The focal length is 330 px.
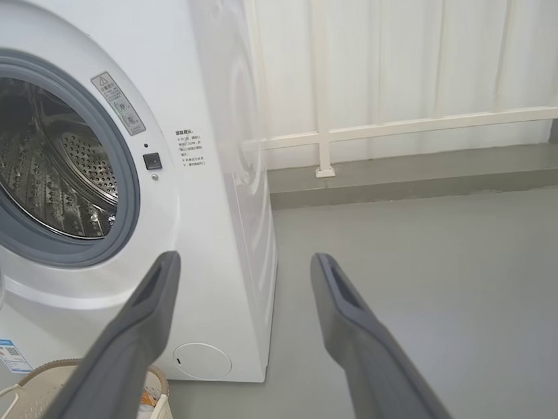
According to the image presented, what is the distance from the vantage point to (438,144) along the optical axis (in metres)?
1.436

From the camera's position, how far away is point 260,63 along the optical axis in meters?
1.261

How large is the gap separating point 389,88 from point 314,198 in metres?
0.485

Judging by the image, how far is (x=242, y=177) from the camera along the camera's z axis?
1.714ft

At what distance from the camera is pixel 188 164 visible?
16.22 inches

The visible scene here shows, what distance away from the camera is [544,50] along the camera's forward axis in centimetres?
120.6

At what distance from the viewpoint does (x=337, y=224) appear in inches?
45.10

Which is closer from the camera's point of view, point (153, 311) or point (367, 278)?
point (153, 311)

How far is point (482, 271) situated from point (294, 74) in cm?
89.8

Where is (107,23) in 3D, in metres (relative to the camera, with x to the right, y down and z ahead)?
(-0.184, -0.200, 0.348)

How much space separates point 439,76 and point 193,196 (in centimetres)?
108.8

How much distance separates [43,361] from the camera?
612mm

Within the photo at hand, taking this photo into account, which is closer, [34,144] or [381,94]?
[34,144]

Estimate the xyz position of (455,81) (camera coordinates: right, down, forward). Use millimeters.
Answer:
(602, -440, 1259)

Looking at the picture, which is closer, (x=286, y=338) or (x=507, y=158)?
(x=286, y=338)

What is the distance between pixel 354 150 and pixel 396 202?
323 mm

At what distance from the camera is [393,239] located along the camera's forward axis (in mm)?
1030
